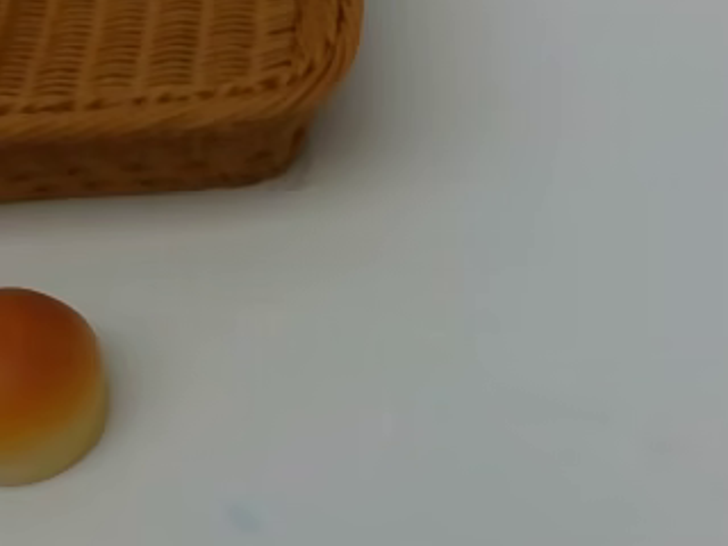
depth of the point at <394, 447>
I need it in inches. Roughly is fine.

around 18 in

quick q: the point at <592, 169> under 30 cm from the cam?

nope

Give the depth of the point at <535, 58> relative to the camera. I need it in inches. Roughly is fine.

around 23 in

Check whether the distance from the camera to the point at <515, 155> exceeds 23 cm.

yep

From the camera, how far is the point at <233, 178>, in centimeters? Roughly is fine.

around 54 cm

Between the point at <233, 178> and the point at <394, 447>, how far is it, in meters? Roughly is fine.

around 0.14 m

